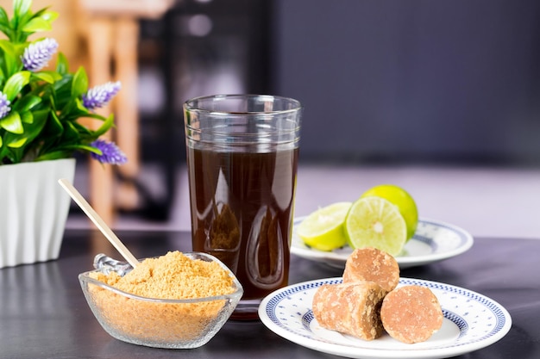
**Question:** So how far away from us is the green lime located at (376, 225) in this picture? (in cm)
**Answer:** Roughly 87.0cm.

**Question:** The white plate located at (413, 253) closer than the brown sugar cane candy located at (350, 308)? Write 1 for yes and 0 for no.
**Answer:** 0

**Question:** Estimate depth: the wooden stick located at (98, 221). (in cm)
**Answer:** 74.3cm from the camera.

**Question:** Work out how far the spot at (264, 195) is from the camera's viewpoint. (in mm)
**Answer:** About 745mm from the camera.

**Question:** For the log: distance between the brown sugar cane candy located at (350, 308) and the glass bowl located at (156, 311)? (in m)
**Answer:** I'd say 0.110m.

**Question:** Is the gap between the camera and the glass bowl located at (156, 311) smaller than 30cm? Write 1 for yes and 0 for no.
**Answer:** 0

